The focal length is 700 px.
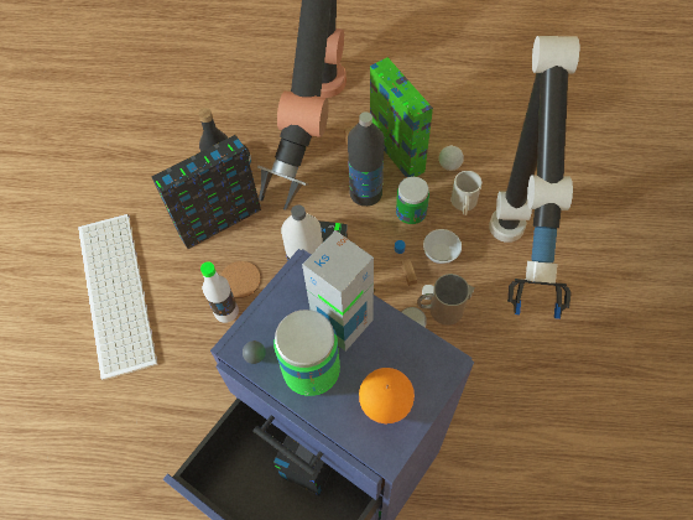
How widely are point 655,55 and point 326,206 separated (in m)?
1.111

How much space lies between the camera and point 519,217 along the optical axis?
1.709 m

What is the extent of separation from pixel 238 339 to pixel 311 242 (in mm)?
516

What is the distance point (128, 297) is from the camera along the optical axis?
1738 millimetres

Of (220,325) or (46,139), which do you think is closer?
(220,325)

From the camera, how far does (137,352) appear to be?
1669 millimetres

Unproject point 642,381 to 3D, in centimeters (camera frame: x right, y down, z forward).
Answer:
(69.0, 28.4, 161.7)

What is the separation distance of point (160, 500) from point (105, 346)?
0.391 metres

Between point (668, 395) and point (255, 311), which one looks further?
point (668, 395)

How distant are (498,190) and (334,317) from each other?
1.045 m

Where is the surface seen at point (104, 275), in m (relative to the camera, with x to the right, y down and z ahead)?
(-0.606, 0.039, 1.772)

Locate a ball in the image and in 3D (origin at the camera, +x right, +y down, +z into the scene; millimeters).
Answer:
(451,157), at (277, -271, 1857)

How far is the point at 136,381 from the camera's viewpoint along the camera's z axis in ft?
5.421

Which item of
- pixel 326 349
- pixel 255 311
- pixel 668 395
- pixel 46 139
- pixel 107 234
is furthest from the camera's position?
pixel 46 139

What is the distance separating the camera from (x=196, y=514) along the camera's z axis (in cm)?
150.8

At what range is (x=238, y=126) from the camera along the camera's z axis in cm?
200.1

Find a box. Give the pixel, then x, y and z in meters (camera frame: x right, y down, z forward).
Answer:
[209,191], at (-0.325, -0.163, 1.679)

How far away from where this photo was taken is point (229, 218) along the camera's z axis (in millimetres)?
1813

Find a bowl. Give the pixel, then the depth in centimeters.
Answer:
(442,245), 179.7 centimeters

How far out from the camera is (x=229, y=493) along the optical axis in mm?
1233
